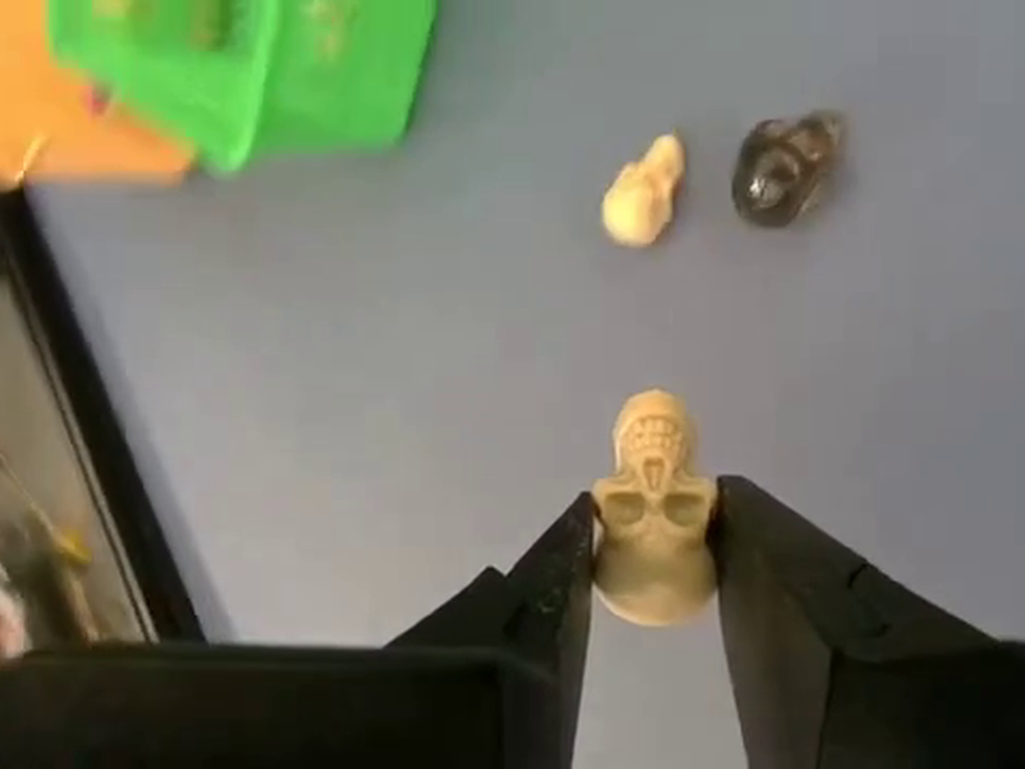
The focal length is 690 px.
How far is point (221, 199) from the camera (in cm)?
26.6
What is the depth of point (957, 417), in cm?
13.2
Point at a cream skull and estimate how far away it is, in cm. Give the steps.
Location: (652, 558)
Edges: (654, 391), (654, 624)
Apparent size = 624 - 391 = 233 px
Actual size: about 3.2 cm
Distance from the camera = focal length * actual size / apparent size = 690 * 3.2 / 233 = 9.5 cm
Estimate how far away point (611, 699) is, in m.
0.188
